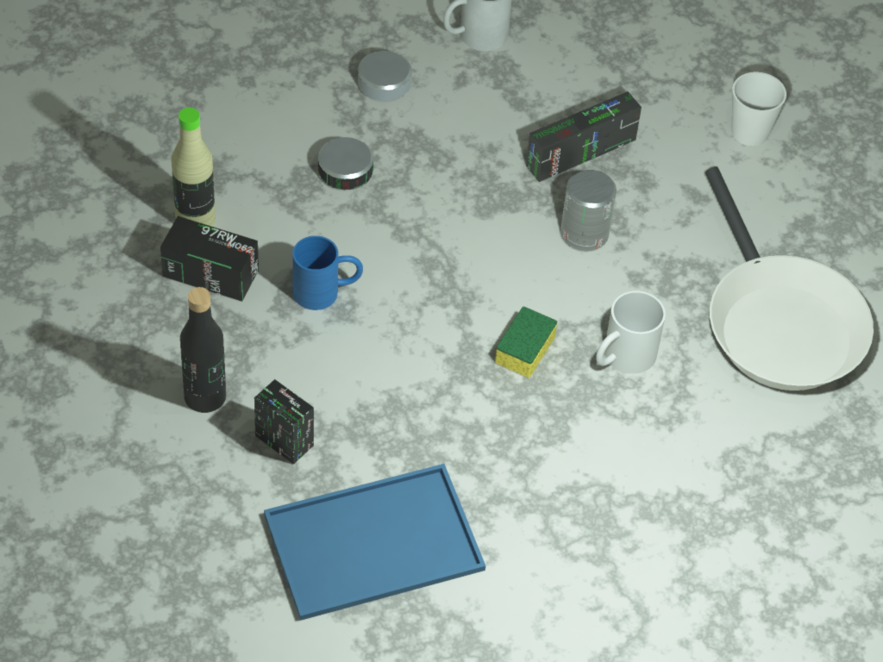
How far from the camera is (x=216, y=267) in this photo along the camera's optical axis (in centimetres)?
327.7

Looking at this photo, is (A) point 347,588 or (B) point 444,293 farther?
(B) point 444,293

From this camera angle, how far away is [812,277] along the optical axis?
11.050 feet

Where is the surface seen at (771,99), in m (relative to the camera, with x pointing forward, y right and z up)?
(3.544, 0.518, 0.364)

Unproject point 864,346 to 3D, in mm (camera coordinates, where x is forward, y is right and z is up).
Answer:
(3279, 615, -23)

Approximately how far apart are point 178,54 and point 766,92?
93.8 cm

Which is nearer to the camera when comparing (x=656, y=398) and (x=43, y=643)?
(x=43, y=643)

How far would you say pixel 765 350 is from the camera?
3308 mm

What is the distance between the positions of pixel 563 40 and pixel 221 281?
0.758 meters

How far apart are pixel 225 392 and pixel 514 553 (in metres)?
0.476

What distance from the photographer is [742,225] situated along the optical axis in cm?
338.4

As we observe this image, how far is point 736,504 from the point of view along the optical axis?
3147mm

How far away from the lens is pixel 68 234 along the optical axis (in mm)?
3382

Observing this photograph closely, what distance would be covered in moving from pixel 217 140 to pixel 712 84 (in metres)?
0.801

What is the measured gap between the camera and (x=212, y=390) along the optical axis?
3161 millimetres

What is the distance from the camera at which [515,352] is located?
10.627 feet

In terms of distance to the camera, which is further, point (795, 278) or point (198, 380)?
point (795, 278)
